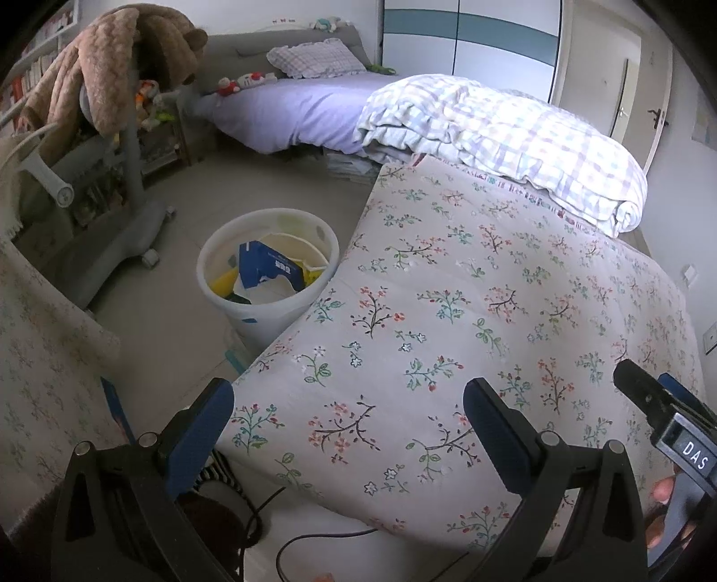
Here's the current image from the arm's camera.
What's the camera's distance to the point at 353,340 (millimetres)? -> The range from the camera to the point at 353,340 is 251 millimetres.
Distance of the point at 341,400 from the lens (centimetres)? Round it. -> Along the camera's viewing axis, the point at 341,400 is 22 centimetres out.
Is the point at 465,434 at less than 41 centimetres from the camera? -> Yes.
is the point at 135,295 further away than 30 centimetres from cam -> Yes.
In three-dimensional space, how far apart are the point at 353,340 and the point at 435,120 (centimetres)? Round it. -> Taking depth into account, the point at 353,340 and the point at 435,120 are 54 centimetres apart.
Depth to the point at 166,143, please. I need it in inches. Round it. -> The distance from the camera to the point at 166,143 is 47 inches.
